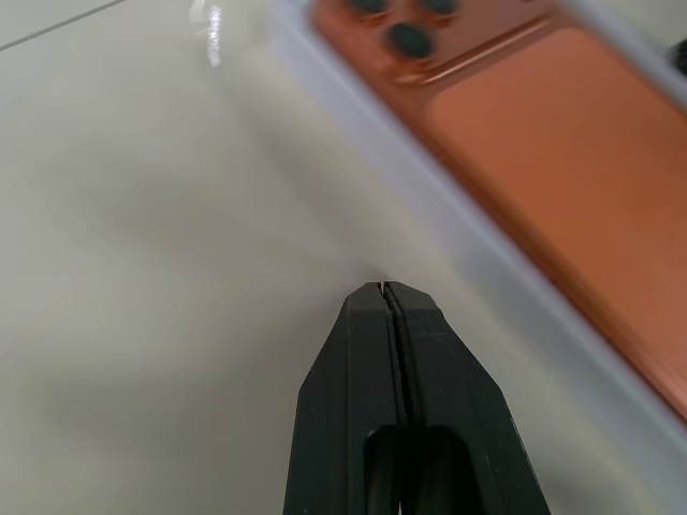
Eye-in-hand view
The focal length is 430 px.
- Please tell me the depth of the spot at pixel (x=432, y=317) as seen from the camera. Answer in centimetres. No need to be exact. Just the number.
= 7
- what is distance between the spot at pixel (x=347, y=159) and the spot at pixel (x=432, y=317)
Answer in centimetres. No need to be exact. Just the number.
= 6
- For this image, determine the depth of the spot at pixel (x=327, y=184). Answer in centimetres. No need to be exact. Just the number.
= 11
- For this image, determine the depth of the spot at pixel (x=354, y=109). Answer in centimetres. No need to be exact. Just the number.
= 11
